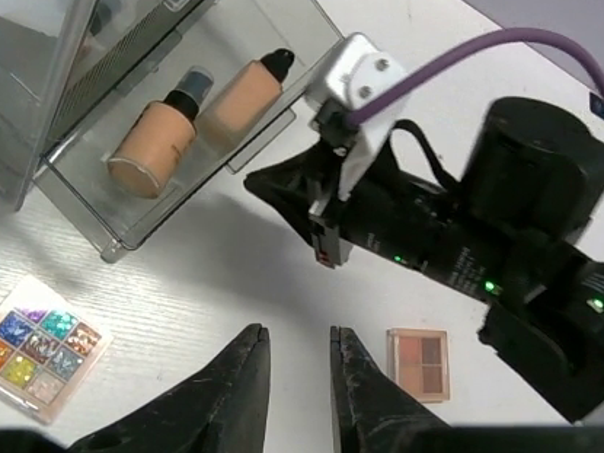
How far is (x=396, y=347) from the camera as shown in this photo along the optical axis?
52.3 centimetres

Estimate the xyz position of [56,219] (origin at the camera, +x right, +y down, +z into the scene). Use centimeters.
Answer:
(-17.1, -0.5, 40.4)

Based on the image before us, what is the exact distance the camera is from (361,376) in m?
0.103

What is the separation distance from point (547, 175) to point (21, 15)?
0.816ft

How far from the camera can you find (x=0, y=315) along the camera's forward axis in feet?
1.210

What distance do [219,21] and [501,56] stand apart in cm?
38.3

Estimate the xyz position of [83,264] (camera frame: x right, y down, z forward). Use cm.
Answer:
(-15.4, 2.7, 40.6)

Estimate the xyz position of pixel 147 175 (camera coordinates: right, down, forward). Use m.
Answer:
(-0.093, -0.030, 0.352)

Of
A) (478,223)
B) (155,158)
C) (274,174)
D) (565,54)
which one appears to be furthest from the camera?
(565,54)

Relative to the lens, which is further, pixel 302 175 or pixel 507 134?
pixel 302 175

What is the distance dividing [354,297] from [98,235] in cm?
22.8

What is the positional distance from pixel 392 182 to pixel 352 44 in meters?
0.091

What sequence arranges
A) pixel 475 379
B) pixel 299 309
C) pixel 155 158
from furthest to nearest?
pixel 475 379, pixel 299 309, pixel 155 158

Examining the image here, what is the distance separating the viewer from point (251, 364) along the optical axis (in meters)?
0.123

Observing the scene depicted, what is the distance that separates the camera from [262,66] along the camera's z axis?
417mm

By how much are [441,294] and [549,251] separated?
11.40 inches

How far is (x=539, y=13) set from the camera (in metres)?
0.705

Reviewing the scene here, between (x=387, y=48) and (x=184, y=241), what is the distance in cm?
31.6

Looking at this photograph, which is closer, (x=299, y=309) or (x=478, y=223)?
(x=478, y=223)

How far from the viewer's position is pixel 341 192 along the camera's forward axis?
33.9 cm

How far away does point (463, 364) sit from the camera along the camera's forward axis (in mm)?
568

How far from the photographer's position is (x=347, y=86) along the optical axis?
289 millimetres

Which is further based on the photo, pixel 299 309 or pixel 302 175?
pixel 299 309
